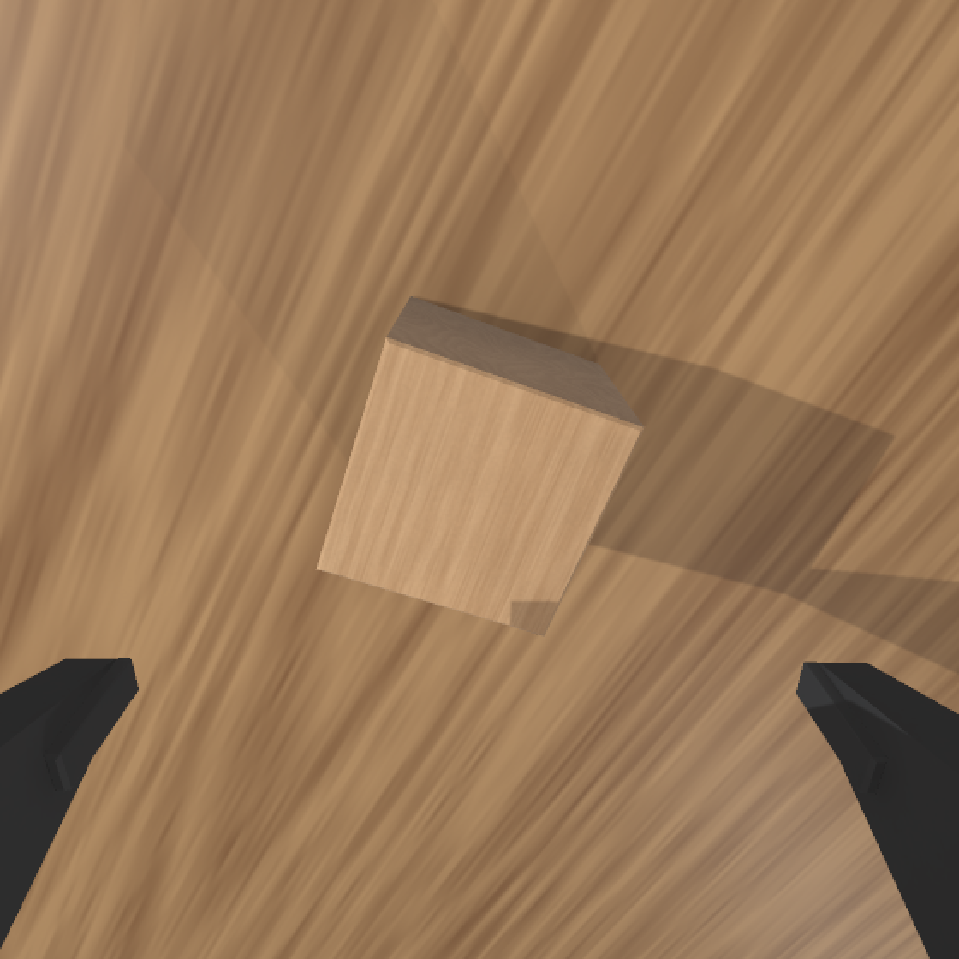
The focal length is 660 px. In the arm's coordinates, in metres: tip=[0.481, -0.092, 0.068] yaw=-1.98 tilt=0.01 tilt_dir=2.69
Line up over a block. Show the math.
Block: pixel (478, 470)
Where the gripper would land: (470, 540)
Error right in the image ≈ 0.001 m
Error up in the image ≈ 0.015 m
Image right, in the arm's axes = (cos(yaw), sin(yaw)) = (cos(-1.98), sin(-1.98)) = (-0.398, -0.917)
Image up, in the arm's axes = (-sin(yaw), cos(yaw)) = (0.917, -0.398)
Move = error right × image right + error up × image up = 0.001 × (-0.398, -0.917) + 0.015 × (0.917, -0.398) = (0.013, -0.007) m
Target = tip + move = (0.481, -0.092) + (0.013, -0.007) = (0.494, -0.099) m
Distance to move = √(0.013² + (-0.007)²) = 0.015 m
Already lined up (within 0.02 m)? 0.015 < 0.02, so yes
